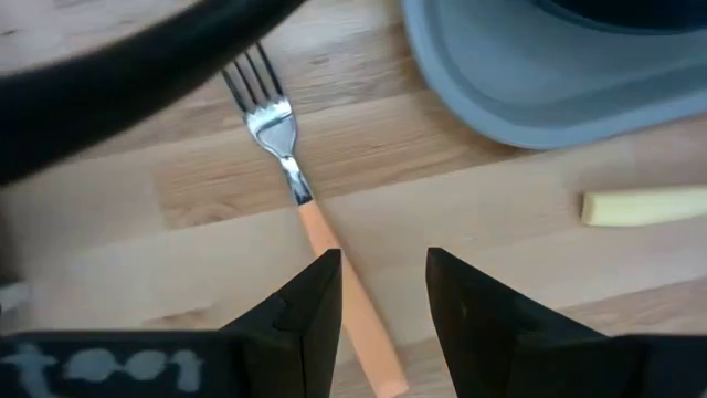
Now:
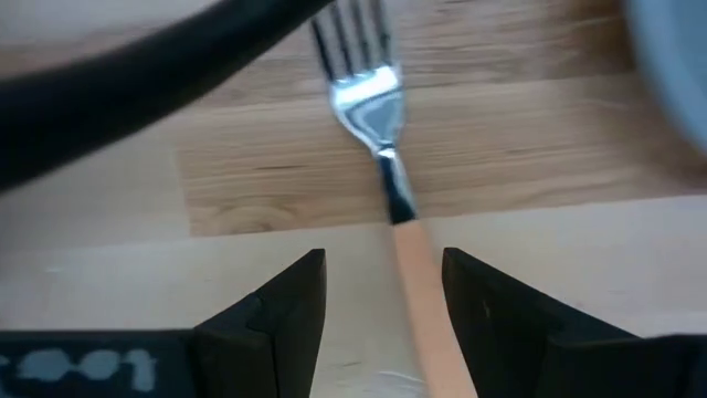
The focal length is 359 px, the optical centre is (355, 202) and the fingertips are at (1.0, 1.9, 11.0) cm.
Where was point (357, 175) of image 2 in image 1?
[271, 176]
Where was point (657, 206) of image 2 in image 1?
[484, 171]
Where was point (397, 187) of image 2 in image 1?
[299, 181]
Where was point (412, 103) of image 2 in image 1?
[300, 124]
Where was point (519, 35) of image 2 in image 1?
[366, 71]
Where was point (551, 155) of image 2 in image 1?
[401, 146]
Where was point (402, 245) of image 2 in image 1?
[307, 219]
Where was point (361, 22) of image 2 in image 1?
[259, 74]
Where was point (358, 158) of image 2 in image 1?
[270, 164]
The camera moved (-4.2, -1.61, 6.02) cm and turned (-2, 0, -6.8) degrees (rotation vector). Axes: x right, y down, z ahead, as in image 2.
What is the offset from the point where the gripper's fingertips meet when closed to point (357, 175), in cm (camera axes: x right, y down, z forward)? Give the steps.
Same point in image 1: (271, 176)
Lens distortion: small
Corrected for the turn = (271, 176) rotated by (2, 0, 6.8) degrees = (275, 154)
Disparity in x = 275 - 357 = -82 px
Pixels from centre = 275 - 355 = -80 px
Depth = (focal length · move right - pixels from centre · move ahead) / disparity = (359 · (-4.2) - (-80) · 6.02) / (-82) = (-1507.8 - (-481.6)) / (-82) = -1026.2 / (-82) = 12.5 cm
Right of the camera = (x - centre x) · depth / focal length = (357 - 355) · 12.5 / 359 = 0.1 cm
Down from the camera = (y - centre y) · depth / focal length = (175 - 202) · 12.5 / 359 = -0.9 cm
From the fingertips = (right, down, depth) - fingertips = (0.1, -0.9, 12.5) - (1.0, 1.9, 11.0) = (-0.9, -2.8, 1.5) cm
Between the fingers? no
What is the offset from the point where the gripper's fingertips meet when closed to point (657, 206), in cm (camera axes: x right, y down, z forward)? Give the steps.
Same point in image 1: (484, 171)
Lens distortion: small
Corrected for the turn = (484, 171) rotated by (2, 0, 6.8) degrees = (488, 174)
Disparity in x = 488 - 657 = -169 px
Pixels from centre = 488 - 355 = 133 px
Depth = (focal length · move right - pixels from centre · move ahead) / disparity = (359 · (-4.2) - 133 · 6.02) / (-169) = (-1507.8 - 800.66) / (-169) = -2308.46 / (-169) = 13.7 cm
Right of the camera ≈ 11.7 cm
Down from the camera ≈ 0.1 cm
From the fingertips = (right, down, depth) - fingertips = (11.7, 0.1, 13.7) - (1.0, 1.9, 11.0) = (10.7, -1.8, 2.7) cm
Between the fingers? no
